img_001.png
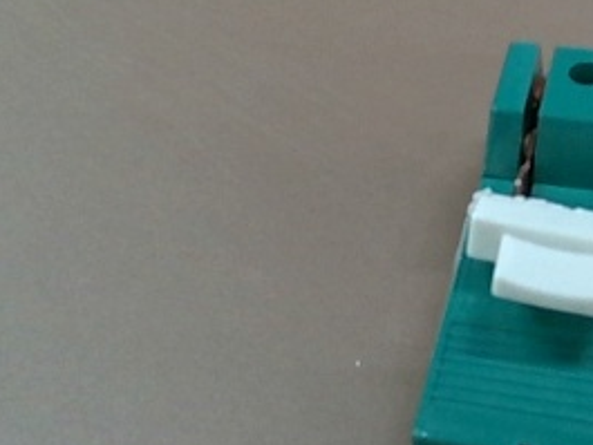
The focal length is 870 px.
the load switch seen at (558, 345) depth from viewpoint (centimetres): 16.4
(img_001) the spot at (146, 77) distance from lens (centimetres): 30.2
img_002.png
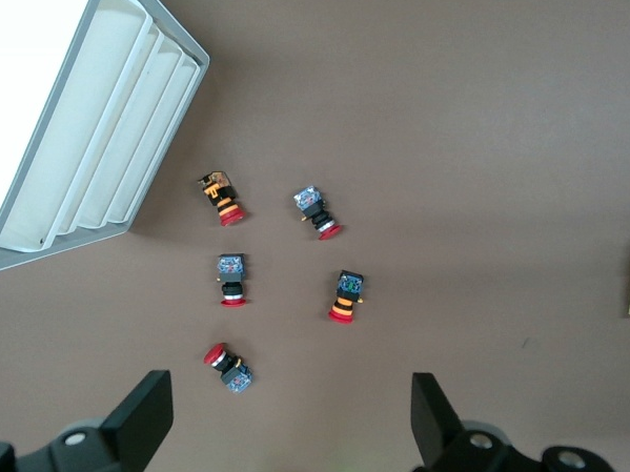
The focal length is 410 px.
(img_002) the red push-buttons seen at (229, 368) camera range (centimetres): 63.1
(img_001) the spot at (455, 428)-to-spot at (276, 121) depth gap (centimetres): 11.7
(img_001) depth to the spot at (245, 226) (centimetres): 24.5
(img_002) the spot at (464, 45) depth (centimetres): 58.1
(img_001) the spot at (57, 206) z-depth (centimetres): 26.4
